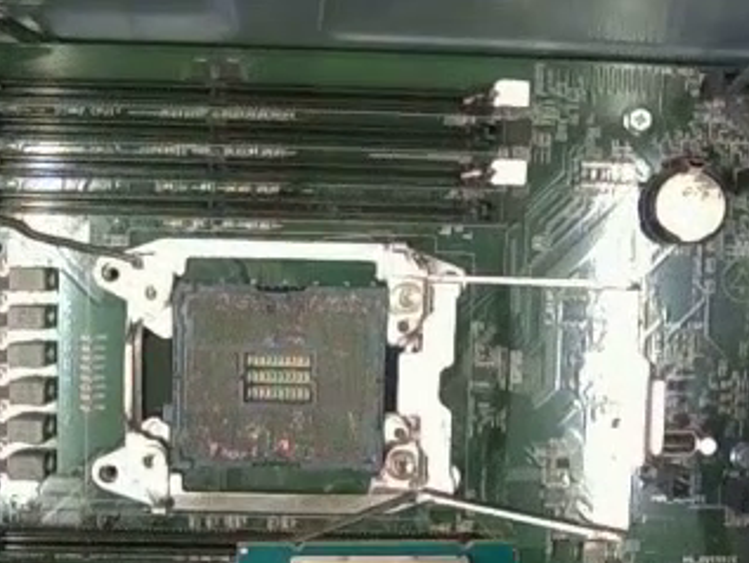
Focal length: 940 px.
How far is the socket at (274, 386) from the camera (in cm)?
26.6
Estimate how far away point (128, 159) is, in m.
0.260
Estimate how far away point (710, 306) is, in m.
0.269
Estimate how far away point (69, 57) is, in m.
0.259
